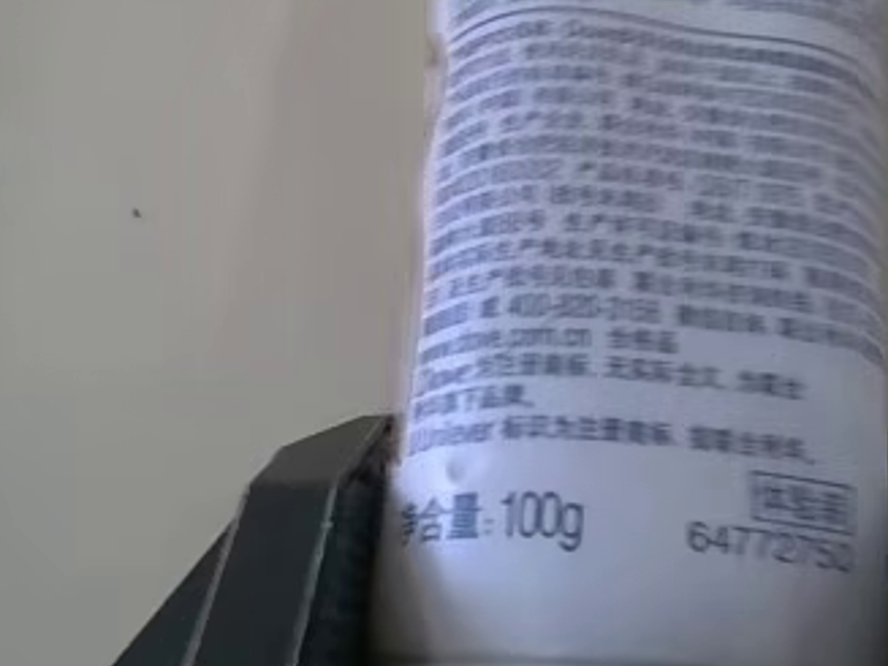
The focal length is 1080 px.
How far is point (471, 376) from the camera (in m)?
0.078
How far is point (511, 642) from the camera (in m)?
0.070
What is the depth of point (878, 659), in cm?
7.2
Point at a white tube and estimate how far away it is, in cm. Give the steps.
Pixel: (650, 243)
Endpoints: (416, 319), (881, 319)
Span in the image = 881 − 416 = 465 px
True span ≈ 3.5 cm
Distance = focal length × true span ÷ span in the image = 1080 × 3.5 ÷ 465 = 8.1 cm
